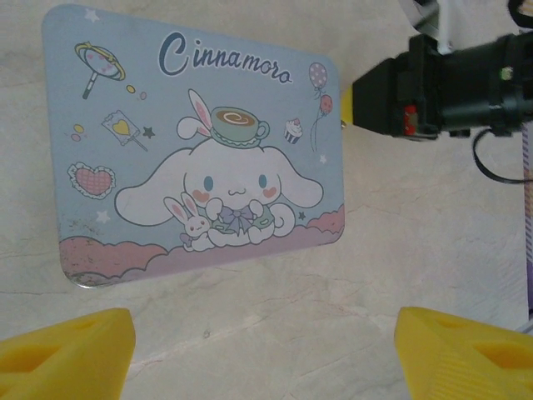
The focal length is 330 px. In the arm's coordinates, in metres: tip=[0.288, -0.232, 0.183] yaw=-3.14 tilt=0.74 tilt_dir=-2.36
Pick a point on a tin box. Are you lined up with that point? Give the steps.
Tin box: pixel (192, 142)
Going straight down, the gripper lands at: (168, 276)
Gap right in the picture ≈ 0.012 m
Gap up in the picture ≈ 0.070 m
Picture right, in the arm's axes = (cos(yaw), sin(yaw)) = (cos(-3.14), sin(-3.14)) = (-1.000, -0.002)
Picture up, in the arm's axes = (-sin(yaw), cos(yaw)) = (0.002, -1.000)
Move = gap right * picture right + gap up * picture up = 0.012 * (-1.000, -0.002) + 0.070 * (0.002, -1.000) = (-0.012, -0.070) m
Goal = tip + move = (0.288, -0.232) + (-0.012, -0.070) = (0.276, -0.302) m
Distance to move = sqrt((-0.012)^2 + (-0.070)^2) = 0.071 m
Lined up (within 0.02 m)? 0.071 >= 0.02, so no
